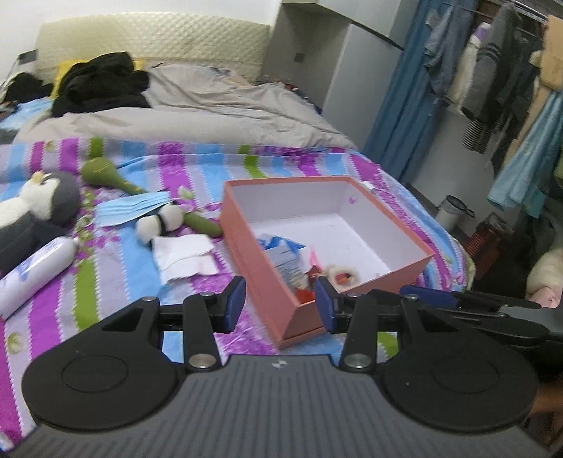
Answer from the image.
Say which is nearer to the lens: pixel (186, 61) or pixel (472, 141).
Pixel (472, 141)
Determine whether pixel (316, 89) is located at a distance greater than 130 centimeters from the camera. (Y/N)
Y
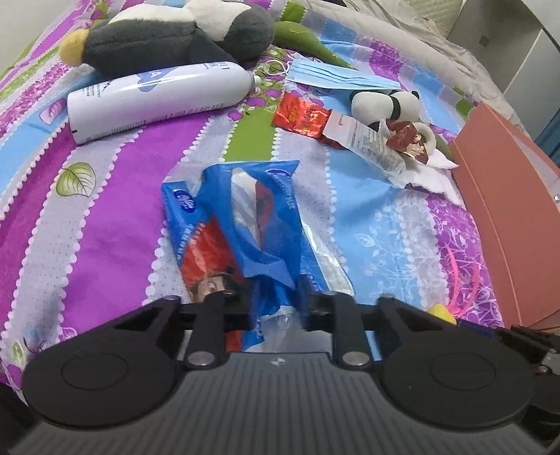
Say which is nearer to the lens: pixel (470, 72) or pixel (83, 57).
Pixel (83, 57)
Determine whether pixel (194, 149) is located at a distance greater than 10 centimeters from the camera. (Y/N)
Y
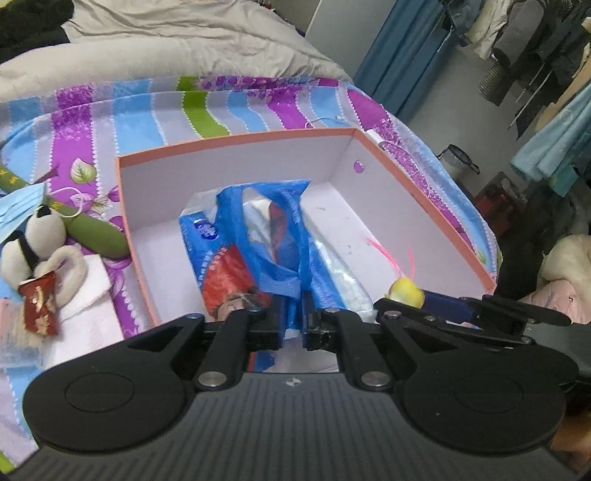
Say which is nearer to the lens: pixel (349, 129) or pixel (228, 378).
Pixel (228, 378)
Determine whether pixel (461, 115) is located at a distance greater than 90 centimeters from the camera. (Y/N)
Y
